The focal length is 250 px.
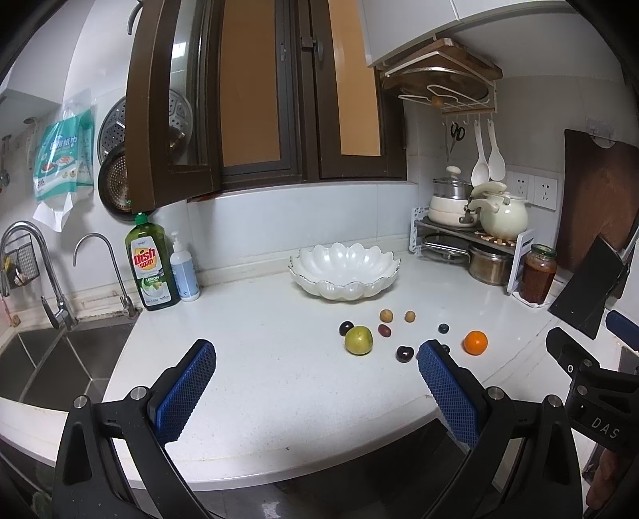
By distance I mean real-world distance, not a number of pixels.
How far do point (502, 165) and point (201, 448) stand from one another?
905 mm

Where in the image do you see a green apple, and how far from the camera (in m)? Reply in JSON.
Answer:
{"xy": [358, 339], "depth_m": 0.380}

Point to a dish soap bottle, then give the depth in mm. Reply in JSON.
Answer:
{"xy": [150, 266], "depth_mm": 508}

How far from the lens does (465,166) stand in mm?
649

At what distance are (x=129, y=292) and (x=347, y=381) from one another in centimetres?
67.2

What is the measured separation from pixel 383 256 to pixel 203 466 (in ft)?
2.07

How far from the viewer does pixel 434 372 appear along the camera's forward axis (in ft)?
0.30

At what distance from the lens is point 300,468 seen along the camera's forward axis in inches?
8.54

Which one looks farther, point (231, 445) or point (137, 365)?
point (137, 365)

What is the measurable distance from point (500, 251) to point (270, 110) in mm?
846

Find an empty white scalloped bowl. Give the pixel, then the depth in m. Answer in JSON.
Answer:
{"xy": [344, 266], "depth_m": 0.718}

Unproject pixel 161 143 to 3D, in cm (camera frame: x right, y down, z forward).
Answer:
(-27.6, -22.6, 32.7)

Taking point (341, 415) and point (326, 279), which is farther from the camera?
point (326, 279)

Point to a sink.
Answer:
(52, 359)

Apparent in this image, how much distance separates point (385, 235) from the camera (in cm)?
84.0

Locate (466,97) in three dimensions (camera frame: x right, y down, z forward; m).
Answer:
(0.410, -0.478, 0.453)

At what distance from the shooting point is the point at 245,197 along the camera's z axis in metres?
0.64

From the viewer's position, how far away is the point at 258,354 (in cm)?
40.8

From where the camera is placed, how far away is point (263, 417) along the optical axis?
0.28 meters

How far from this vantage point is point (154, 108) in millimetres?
281

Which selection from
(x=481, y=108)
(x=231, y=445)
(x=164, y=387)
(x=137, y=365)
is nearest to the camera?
(x=164, y=387)

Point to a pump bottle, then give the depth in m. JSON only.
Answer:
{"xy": [184, 269], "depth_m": 0.556}
